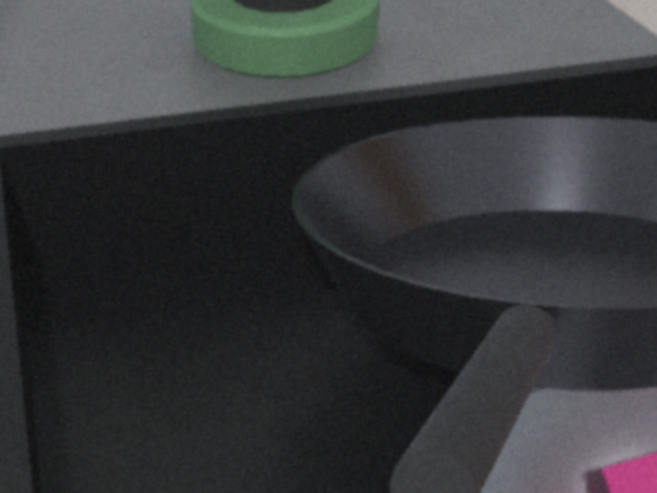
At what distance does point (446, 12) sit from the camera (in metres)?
0.993

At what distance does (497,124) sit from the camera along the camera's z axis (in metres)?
0.722

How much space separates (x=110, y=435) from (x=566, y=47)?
0.464 meters

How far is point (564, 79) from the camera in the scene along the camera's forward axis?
74.7 cm

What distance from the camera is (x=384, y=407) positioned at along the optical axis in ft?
2.086

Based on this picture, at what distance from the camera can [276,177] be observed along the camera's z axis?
2.419ft

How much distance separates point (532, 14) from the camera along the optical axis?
989 mm

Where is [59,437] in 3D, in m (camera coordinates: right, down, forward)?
(-0.120, 0.085, 0.619)

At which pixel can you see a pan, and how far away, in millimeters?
(566, 245), 671 millimeters

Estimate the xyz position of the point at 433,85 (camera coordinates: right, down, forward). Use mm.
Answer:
(54, -83, 741)

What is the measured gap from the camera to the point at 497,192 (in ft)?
2.349

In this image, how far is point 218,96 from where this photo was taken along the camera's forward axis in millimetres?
893
